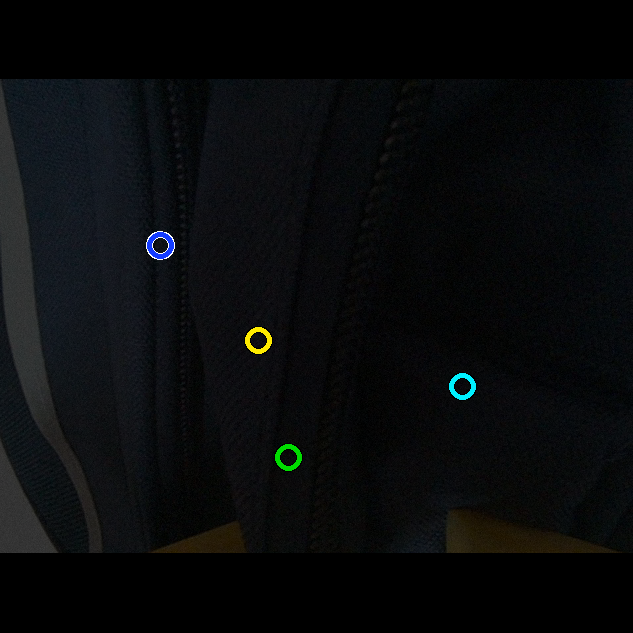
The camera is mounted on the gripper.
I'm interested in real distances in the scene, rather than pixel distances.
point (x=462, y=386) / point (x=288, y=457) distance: 3cm
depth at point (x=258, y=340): 7cm
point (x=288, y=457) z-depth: 7cm
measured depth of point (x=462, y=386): 8cm
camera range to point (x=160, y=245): 9cm
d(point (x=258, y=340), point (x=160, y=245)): 3cm
